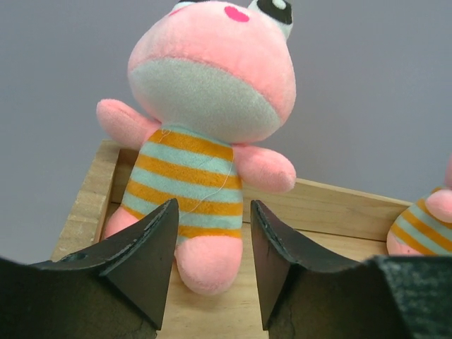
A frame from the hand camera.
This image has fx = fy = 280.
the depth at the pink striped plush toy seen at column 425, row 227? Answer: 265 millimetres
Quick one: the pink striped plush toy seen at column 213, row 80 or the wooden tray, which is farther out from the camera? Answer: the wooden tray
